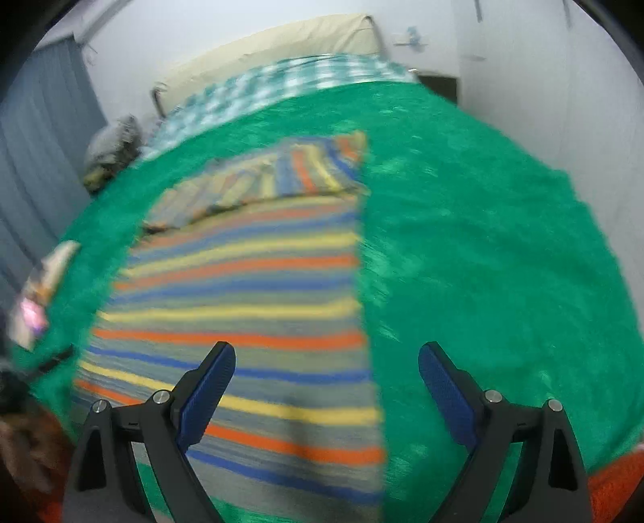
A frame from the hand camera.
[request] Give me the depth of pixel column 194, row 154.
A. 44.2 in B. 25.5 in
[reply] B
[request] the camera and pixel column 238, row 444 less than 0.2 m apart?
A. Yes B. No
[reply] A
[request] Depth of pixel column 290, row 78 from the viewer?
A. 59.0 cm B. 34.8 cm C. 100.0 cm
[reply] C
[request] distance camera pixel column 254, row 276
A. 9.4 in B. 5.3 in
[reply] A
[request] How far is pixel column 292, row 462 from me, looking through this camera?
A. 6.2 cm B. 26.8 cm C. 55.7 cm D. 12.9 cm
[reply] D
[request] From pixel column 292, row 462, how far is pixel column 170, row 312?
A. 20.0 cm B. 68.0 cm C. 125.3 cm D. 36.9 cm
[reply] A
